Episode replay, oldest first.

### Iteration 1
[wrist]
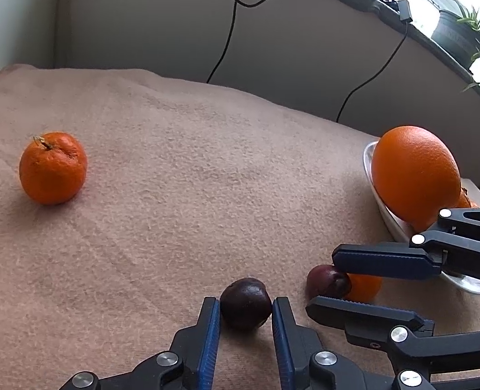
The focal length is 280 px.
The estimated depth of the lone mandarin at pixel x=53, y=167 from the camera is 4.8 inches.
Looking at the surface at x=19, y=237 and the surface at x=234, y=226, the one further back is the surface at x=234, y=226.
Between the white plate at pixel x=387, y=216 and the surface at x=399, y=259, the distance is 2.5 inches.
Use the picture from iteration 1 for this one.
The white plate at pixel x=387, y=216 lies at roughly 7.0 inches from the camera.

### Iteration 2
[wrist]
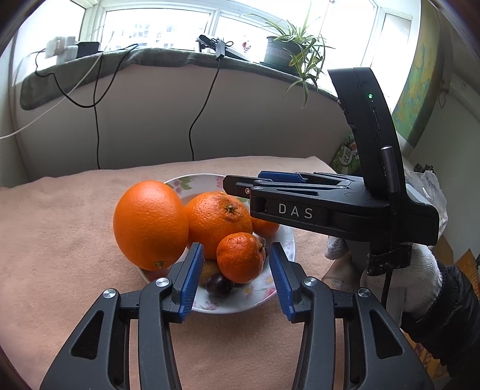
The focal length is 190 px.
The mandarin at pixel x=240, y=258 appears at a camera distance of 5.0 inches.
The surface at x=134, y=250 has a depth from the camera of 4.5 inches.
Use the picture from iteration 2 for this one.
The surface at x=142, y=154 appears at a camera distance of 15.6 inches.
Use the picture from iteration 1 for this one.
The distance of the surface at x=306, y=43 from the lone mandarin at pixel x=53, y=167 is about 15.8 inches.
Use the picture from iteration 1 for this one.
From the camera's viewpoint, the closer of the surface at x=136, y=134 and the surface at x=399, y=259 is the surface at x=399, y=259.
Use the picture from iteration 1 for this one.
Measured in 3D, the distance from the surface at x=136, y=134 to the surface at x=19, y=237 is 4.4 inches.
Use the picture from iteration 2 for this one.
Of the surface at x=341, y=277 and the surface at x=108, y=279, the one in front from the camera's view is the surface at x=341, y=277.
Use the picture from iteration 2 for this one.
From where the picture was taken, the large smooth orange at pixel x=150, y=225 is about 4.6 inches away.
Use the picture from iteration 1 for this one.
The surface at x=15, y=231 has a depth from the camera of 4.5 inches.
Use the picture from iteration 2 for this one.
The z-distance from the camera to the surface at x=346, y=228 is 3.2 inches.
